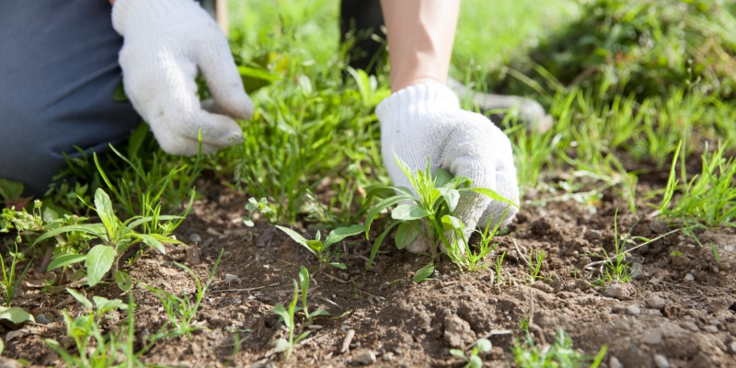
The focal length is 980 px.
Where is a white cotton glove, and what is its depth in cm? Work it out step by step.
Location: (449, 151)
Endpoints: (390, 96), (515, 213)
Size in the image = sqrt((515 - 390)^2 + (213 - 96)^2) = 171 px
Actual size: about 16.5 cm
Distance = focal length * actual size / size in the image = 980 * 16.5 / 171 = 94.6 cm
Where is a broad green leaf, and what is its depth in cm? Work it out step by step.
Location: (74, 227)
Endpoints: (36, 238), (104, 229)
Size in the image = sqrt((104 - 36)^2 + (238 - 229)^2) = 69 px
Actual size: about 6.1 cm
Distance = focal length * actual size / size in the image = 980 * 6.1 / 69 = 86.6 cm
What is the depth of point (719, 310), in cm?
85.3
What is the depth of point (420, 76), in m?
0.996
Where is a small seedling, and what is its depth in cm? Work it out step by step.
Location: (428, 212)
Endpoints: (367, 214), (516, 205)
Size in the image = sqrt((516 - 367)^2 + (214 - 205)^2) = 149 px
Actual size: about 13.5 cm
Distance = focal length * actual size / size in the image = 980 * 13.5 / 149 = 88.8 cm
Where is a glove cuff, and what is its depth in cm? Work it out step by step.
Location: (417, 101)
Endpoints: (375, 109), (455, 95)
Size in the image = sqrt((455 - 375)^2 + (109 - 95)^2) = 81 px
Actual size: about 8.1 cm
Distance = focal length * actual size / size in the image = 980 * 8.1 / 81 = 98.0 cm
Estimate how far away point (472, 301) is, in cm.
85.6
